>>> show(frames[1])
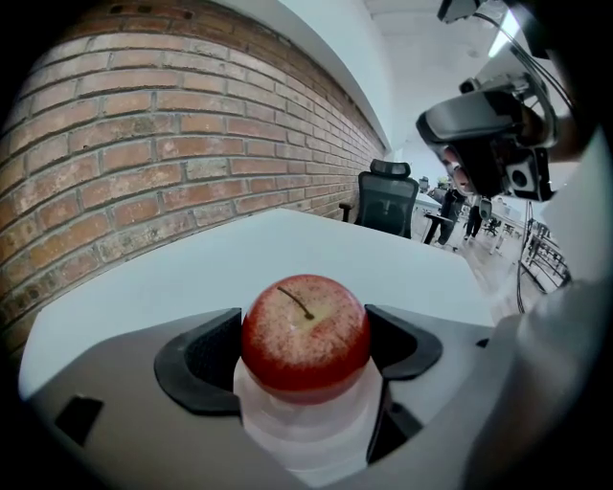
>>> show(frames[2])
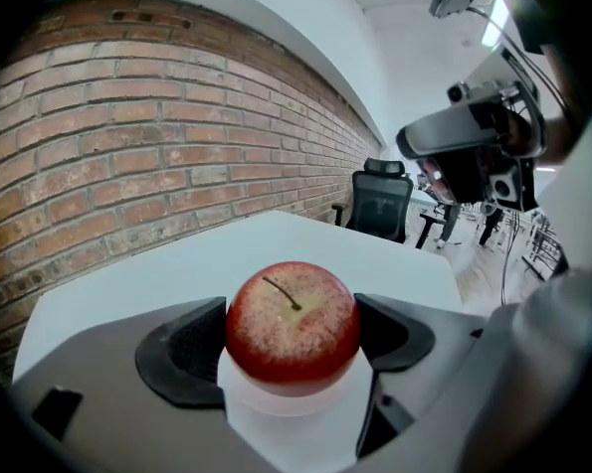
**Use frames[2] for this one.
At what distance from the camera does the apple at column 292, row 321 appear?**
2.5 in.

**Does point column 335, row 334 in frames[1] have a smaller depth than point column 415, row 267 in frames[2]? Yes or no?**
Yes.

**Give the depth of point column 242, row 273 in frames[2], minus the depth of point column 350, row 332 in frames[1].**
6.8 in.

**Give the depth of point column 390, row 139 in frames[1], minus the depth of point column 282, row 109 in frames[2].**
47.3 in.

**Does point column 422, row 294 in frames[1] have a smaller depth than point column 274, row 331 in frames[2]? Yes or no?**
No.

